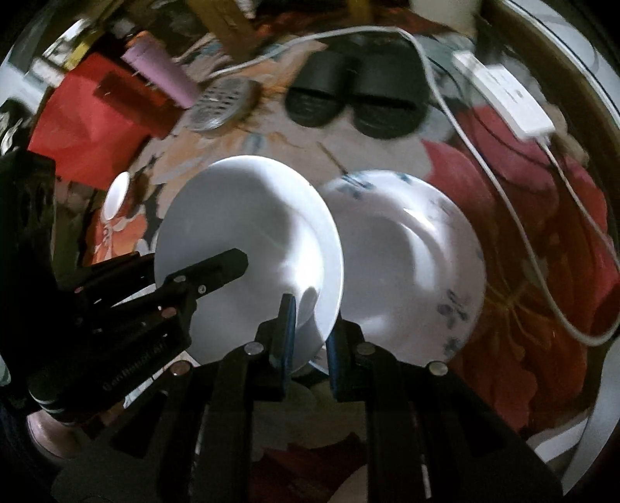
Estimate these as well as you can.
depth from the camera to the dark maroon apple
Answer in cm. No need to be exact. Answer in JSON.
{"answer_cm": null}
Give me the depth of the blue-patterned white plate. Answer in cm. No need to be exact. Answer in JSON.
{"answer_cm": 21}
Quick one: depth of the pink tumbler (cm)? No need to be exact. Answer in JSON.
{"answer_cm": 32}
